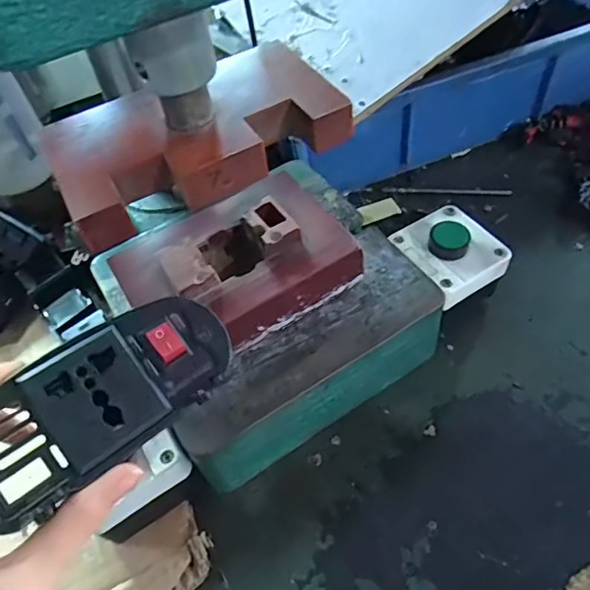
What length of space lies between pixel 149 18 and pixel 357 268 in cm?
21.9

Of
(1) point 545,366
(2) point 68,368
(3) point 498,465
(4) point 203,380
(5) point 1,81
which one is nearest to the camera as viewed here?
(2) point 68,368

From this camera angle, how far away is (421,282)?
351 millimetres

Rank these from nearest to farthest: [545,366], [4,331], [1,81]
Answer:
1. [1,81]
2. [545,366]
3. [4,331]

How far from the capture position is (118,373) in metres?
0.202

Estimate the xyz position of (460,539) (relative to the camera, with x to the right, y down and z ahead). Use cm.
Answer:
(10.1, 14.9, 31.6)

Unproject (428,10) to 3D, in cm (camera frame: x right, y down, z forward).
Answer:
(9.5, -20.4, 37.2)

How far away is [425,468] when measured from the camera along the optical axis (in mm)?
343

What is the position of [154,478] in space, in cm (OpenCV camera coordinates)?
(-8.1, 10.6, 30.0)

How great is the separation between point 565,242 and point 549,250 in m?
0.016

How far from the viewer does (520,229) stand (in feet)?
1.481

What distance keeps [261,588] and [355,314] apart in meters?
0.176

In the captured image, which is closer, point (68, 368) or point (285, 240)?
point (68, 368)

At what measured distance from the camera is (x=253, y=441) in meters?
0.319

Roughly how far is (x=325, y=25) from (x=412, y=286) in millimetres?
205

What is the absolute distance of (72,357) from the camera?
19.7cm

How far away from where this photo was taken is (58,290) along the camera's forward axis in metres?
0.423

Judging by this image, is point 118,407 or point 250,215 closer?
point 118,407

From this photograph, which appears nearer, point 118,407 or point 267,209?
point 118,407

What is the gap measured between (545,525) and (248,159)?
27.6 cm

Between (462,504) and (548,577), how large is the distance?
58 mm

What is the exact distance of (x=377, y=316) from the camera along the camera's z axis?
34.0cm

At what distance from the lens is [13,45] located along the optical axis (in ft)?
0.459
